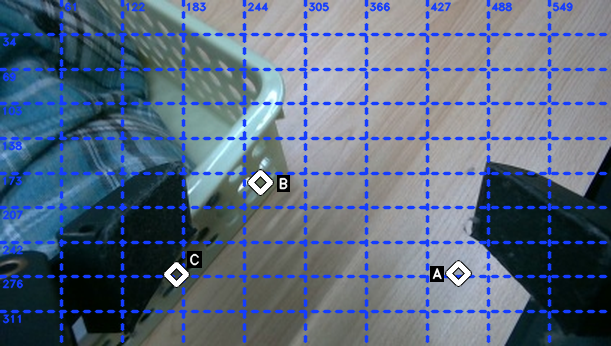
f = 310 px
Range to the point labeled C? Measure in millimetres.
It's roughly 141 millimeters from the lens.
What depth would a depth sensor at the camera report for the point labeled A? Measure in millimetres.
161 millimeters.
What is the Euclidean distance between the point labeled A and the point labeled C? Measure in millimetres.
About 139 millimeters apart.
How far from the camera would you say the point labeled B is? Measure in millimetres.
The camera is 163 millimeters from the point labeled B.
